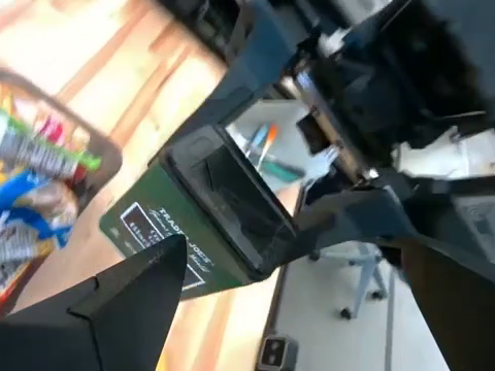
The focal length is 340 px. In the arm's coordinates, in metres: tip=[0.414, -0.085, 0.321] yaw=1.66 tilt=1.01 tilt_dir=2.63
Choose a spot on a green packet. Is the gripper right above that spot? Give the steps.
Green packet: pixel (21, 133)
Going straight down, the gripper lands at: (258, 257)
Offset right in the image ~ -0.077 m
Offset up in the image ~ 0.117 m
Image right, in the arm's axes = (cos(yaw), sin(yaw)) = (cos(1.66), sin(1.66)) = (-0.089, 0.996)
Image up, in the arm's axes = (-sin(yaw), cos(yaw)) = (-0.996, -0.089)
Move = offset right * image right + offset up * image up = -0.077 * (-0.089, 0.996) + 0.117 * (-0.996, -0.089) = (-0.110, -0.087) m
New position = tip + move = (0.414, -0.085) + (-0.110, -0.087) = (0.304, -0.172) m
Length of the move = sqrt((-0.110)**2 + (-0.087)**2) = 0.140 m
Lined up (within 0.02 m)? 0.140 >= 0.02, so no
